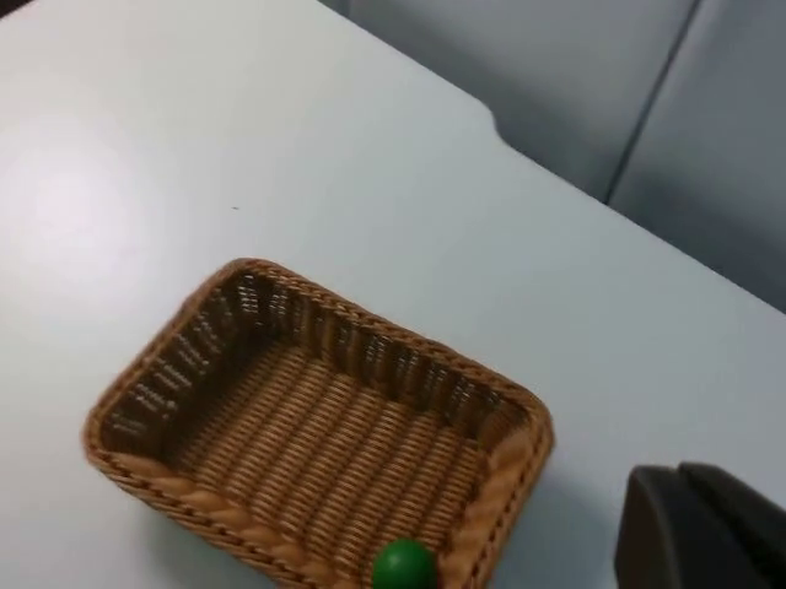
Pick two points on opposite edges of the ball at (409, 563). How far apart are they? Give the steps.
Actual size ~ 4.2 cm
Edge pixels: (373, 563), (435, 563)
Size in pixels = 435 - 373 = 62 px
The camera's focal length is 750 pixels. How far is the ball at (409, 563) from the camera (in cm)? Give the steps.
Depth = focal length * actual size / size in pixels = 750 * 4.2 / 62 = 50.8 cm
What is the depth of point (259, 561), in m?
0.46
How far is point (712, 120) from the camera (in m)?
0.67
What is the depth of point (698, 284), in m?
0.68
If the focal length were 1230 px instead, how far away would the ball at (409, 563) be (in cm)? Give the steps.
Depth = focal length * actual size / size in pixels = 1230 * 4.2 / 62 = 83.3 cm
